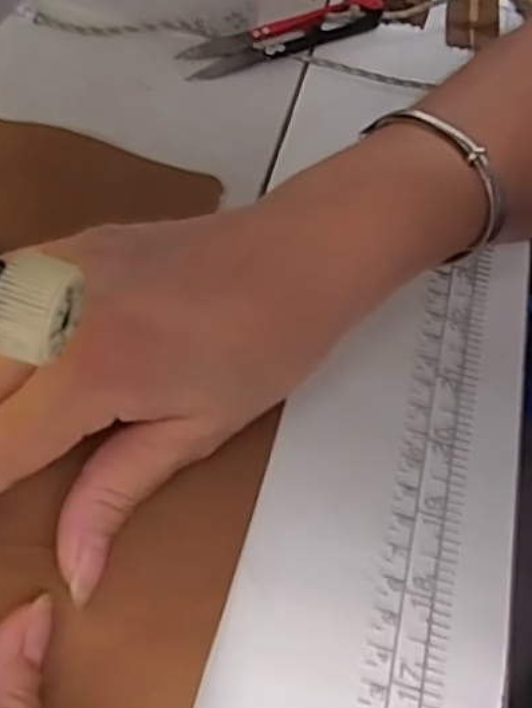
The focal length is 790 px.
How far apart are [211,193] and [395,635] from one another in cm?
17.5

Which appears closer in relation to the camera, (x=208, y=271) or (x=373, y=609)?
(x=208, y=271)

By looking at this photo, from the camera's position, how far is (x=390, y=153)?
0.883ft

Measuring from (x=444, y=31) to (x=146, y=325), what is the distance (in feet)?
0.866

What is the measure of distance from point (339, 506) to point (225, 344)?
0.249 feet

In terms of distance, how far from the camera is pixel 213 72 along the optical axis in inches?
14.03

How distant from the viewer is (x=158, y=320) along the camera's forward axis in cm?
21.5

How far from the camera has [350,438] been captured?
279 mm

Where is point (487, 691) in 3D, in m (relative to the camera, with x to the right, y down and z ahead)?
(0.063, 0.095, 0.248)

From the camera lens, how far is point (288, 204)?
254mm

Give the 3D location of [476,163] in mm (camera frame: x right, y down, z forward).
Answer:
(72, -65, 268)

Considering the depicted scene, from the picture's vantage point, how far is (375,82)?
0.364 m

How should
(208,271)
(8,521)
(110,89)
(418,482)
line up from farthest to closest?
(110,89), (418,482), (8,521), (208,271)

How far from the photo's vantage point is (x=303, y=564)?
0.846 feet

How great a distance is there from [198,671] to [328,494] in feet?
0.218

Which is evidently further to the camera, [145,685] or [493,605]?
[493,605]

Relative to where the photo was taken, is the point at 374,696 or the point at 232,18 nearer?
the point at 374,696

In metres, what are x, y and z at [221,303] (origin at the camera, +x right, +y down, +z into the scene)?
(-0.013, -0.015, 0.221)

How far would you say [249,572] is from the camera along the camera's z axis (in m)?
0.254

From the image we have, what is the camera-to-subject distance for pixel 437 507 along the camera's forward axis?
0.894 ft

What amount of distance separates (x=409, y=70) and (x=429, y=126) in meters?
0.118

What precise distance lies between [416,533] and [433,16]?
0.853ft

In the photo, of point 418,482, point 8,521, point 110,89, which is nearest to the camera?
point 8,521
